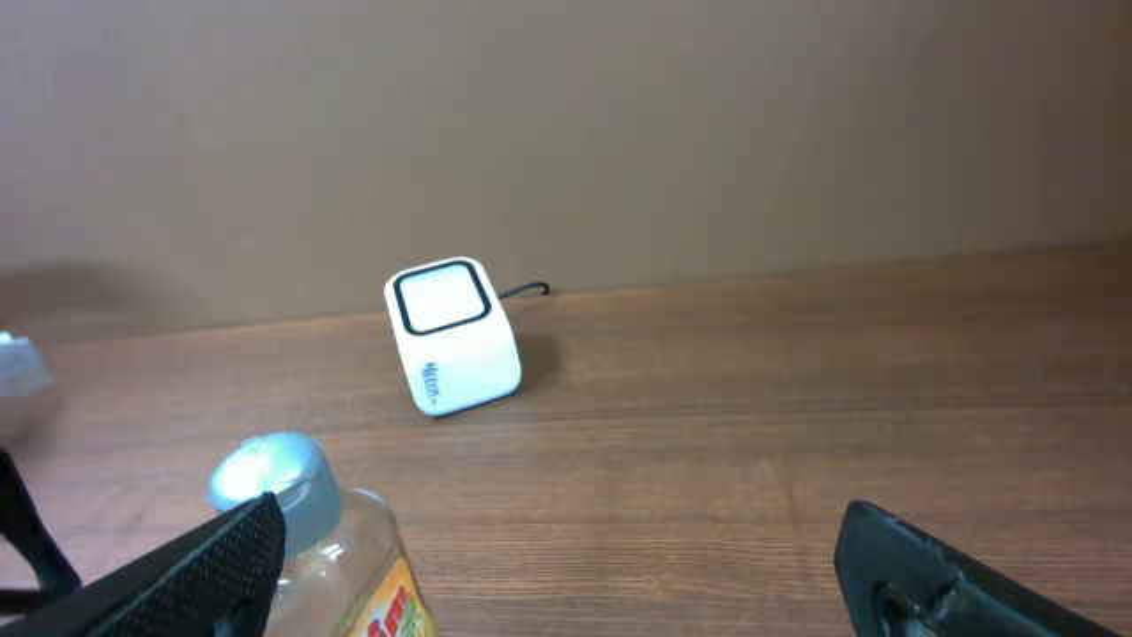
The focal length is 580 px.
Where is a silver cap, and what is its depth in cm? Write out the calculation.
Location: (276, 462)
Opposite edges: (233, 453), (336, 521)
Size in pixels = sqrt((336 - 233)^2 + (521 - 453)^2) = 123 px
True size ≈ 3.5 cm
Distance from the camera = focal length * true size / size in pixels = 580 * 3.5 / 123 = 16.5 cm
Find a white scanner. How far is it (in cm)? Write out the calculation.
Location: (453, 335)
Opposite edges: (398, 350), (506, 317)
Size in pixels = sqrt((506 - 398)^2 + (350 - 317)^2) = 113 px
True size ≈ 9.0 cm
Distance from the camera = focal length * true size / size in pixels = 580 * 9.0 / 113 = 46.2 cm
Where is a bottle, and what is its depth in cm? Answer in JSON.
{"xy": [347, 593], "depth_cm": 16.9}
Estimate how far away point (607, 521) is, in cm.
33.5
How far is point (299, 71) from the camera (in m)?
0.556
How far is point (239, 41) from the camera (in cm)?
55.0
